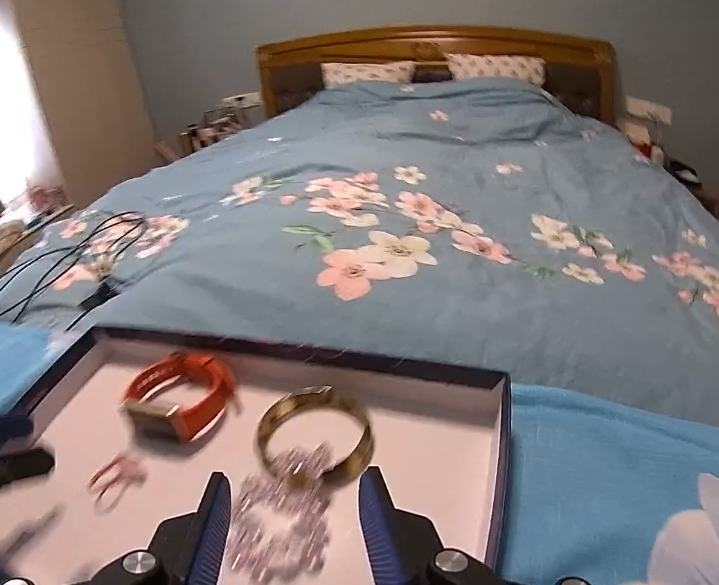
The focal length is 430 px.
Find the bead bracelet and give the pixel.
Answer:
(282, 530)

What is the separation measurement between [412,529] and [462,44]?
211.6cm

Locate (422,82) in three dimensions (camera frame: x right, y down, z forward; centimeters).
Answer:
(32.4, -99.7, 182.0)

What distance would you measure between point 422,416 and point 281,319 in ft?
0.81

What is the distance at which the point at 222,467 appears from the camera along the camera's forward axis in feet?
0.66

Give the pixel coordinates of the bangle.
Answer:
(314, 436)

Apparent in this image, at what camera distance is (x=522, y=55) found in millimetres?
1628

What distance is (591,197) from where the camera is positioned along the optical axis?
0.81 meters

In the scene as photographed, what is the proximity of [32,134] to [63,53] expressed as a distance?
0.53 metres

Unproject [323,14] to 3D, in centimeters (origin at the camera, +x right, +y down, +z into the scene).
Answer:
(-11.9, -149.4, 190.7)

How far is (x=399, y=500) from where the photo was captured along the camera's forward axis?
0.18 meters

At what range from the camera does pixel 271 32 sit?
6.672 feet

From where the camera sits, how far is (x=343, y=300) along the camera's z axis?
44.5cm

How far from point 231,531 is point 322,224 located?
0.44 meters

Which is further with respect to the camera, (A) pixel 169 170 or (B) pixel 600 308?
(A) pixel 169 170

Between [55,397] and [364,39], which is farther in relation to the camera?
[364,39]

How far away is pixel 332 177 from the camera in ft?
2.48

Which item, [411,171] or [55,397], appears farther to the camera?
[411,171]

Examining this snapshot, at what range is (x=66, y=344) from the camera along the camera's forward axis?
322mm
